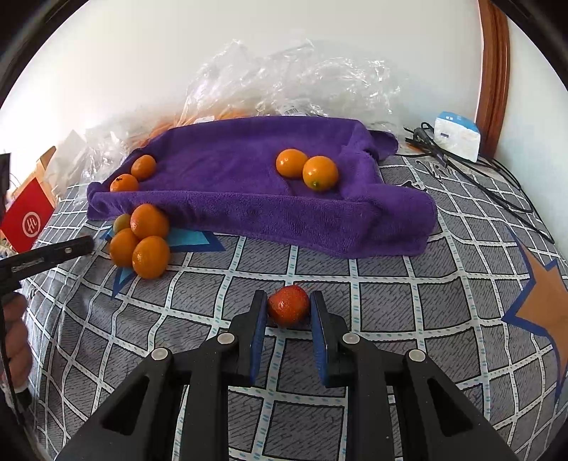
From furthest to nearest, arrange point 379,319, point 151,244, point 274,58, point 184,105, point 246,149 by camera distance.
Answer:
point 184,105 > point 274,58 > point 246,149 > point 151,244 > point 379,319

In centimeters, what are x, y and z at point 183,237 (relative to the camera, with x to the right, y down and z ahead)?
(-9.3, -0.3, 17.8)

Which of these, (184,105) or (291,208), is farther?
(184,105)

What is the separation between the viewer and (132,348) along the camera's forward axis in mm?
108

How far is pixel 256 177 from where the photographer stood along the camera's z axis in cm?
22.4

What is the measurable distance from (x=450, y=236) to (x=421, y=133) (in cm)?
24.2

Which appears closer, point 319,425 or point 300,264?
point 319,425

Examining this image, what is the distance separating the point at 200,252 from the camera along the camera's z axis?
6.53 inches

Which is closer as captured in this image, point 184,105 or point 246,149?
point 246,149

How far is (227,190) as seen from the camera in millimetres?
214

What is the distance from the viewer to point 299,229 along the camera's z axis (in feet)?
0.501

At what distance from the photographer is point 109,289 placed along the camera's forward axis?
14.1 cm

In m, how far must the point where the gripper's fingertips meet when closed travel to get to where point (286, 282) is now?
0.015

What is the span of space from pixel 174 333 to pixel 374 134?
31.5 centimetres

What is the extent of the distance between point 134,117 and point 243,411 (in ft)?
2.231

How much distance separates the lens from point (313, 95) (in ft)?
1.061

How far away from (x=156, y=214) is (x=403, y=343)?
0.206m

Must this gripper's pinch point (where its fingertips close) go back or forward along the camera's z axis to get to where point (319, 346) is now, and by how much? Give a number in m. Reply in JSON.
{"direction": "back", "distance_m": 0.049}

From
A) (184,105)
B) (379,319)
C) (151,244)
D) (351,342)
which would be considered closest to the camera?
(351,342)

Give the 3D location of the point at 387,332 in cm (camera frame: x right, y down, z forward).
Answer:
(5.8, 5.3, 11.1)

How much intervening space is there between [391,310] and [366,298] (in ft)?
0.060

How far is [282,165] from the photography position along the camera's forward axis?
0.208 metres

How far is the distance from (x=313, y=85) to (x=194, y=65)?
0.924 feet

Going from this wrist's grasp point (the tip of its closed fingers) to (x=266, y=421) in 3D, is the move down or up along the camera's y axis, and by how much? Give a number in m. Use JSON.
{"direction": "down", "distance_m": 0.054}

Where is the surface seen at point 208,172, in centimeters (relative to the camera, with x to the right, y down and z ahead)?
(-9.8, -8.4, 24.5)

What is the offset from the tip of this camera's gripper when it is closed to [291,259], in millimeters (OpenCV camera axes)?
(1, -24, 25)

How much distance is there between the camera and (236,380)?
6.2 cm
